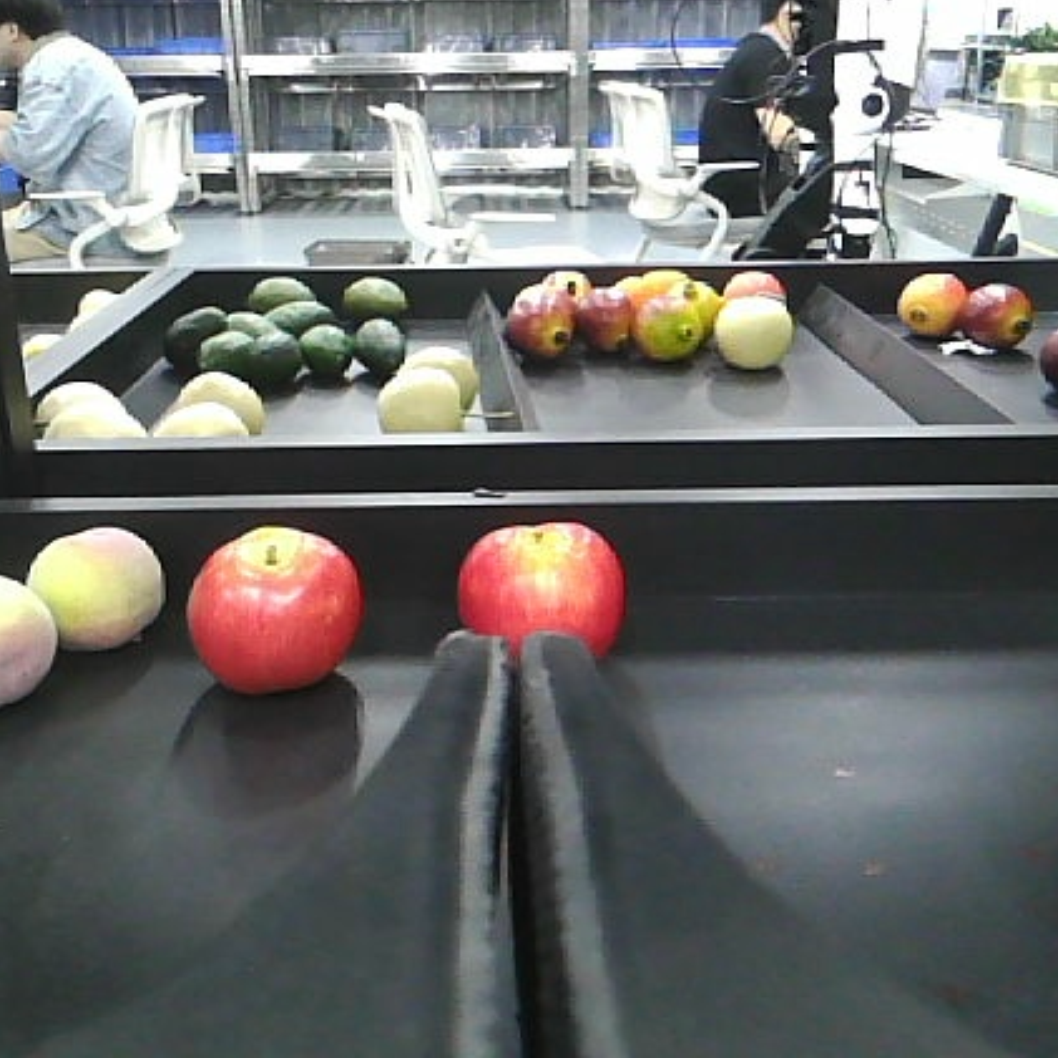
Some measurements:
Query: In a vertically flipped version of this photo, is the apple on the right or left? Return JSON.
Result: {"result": "left"}
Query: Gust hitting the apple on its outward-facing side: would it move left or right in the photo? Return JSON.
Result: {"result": "right"}
